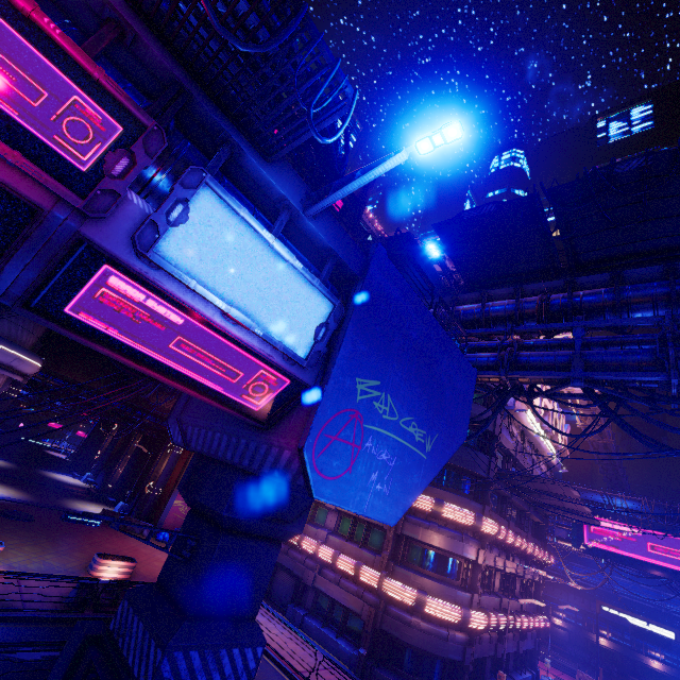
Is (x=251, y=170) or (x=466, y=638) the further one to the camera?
(x=466, y=638)

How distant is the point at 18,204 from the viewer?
410cm

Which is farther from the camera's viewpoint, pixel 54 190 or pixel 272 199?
pixel 272 199

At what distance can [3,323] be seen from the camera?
1880cm

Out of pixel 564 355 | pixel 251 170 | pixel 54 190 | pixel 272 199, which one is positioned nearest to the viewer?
pixel 54 190

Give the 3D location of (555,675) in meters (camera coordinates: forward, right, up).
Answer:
(31.47, 19.91, -31.03)

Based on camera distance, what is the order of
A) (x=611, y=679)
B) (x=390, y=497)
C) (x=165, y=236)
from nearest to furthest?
(x=165, y=236)
(x=390, y=497)
(x=611, y=679)

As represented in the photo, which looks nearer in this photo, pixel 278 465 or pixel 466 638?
pixel 278 465

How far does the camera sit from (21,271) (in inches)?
175

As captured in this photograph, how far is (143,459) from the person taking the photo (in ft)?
121

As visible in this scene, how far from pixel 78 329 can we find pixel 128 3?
4692 millimetres

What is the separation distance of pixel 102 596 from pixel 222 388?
16.4 meters

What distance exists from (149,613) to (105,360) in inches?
1021

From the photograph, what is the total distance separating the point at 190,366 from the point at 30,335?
70.0ft

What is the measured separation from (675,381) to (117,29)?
51.8 feet

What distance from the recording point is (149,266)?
16.3ft

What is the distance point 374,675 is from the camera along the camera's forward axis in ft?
57.2

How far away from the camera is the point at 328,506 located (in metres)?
24.1

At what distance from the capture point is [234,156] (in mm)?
6199

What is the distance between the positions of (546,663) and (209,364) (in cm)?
3640

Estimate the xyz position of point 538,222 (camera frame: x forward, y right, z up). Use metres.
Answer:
(12.84, 7.48, 4.43)

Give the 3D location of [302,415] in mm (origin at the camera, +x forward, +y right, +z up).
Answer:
(7137, -792, -1595)

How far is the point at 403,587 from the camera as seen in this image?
60.3 feet
